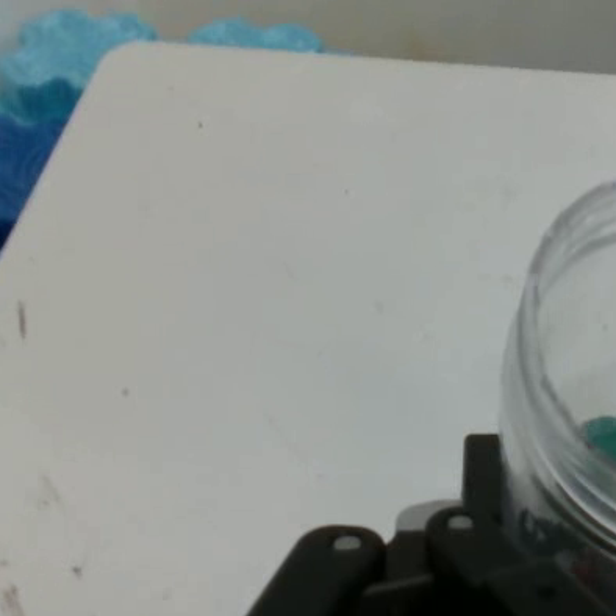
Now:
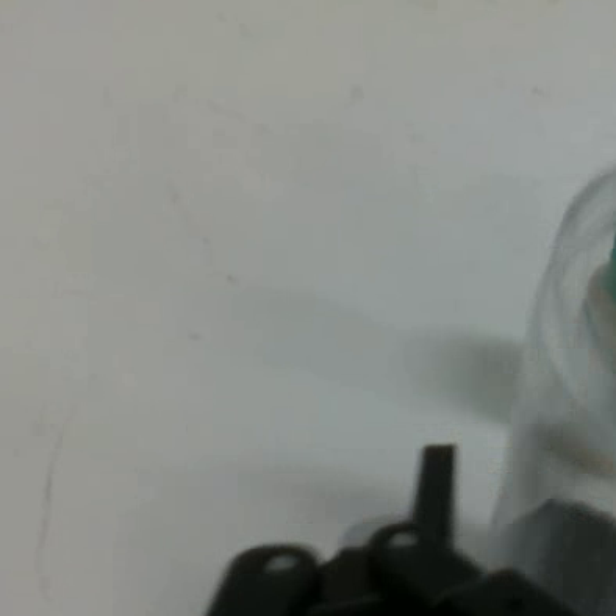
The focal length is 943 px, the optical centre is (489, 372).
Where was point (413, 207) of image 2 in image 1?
[435, 395]
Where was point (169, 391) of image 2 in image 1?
hidden
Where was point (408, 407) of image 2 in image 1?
hidden
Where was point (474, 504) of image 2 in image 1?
hidden
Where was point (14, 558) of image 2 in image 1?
out of view
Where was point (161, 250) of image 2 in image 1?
[272, 461]
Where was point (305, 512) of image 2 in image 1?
out of view
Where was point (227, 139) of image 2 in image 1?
[298, 365]
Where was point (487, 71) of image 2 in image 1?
[471, 270]
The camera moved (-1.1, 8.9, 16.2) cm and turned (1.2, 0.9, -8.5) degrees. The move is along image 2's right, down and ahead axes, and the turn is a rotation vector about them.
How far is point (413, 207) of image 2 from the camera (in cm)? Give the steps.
Match in image 1: (435, 395)
Lens distortion: small
Corrected for the turn = (435, 395) rotated by (-1.2, -0.9, 8.5) degrees = (416, 405)
Disparity in y = 405 - 207 = 198 px
Pixels from centre = 405 - 372 = 33 px
Depth = (focal length * move down - pixels from centre * move ahead) / disparity = (943 * 8.9 - 33 * 16.2) / 198 = (8392.7 - 534.6) / 198 = 7858.1 / 198 = 39.7 cm
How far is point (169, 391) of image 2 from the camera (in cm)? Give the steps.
Match in image 1: hidden, so can't triangulate
Depth by eye ~ 32.7 cm
